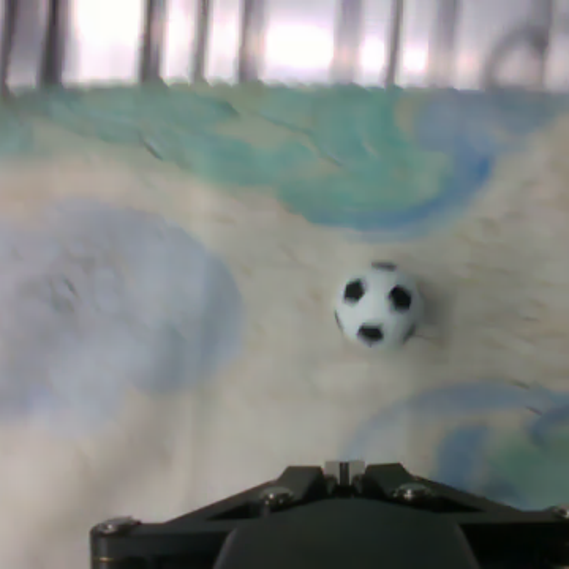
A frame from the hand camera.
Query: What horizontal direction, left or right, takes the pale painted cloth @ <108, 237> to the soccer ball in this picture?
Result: Right
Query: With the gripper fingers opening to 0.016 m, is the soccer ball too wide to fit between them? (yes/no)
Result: Yes
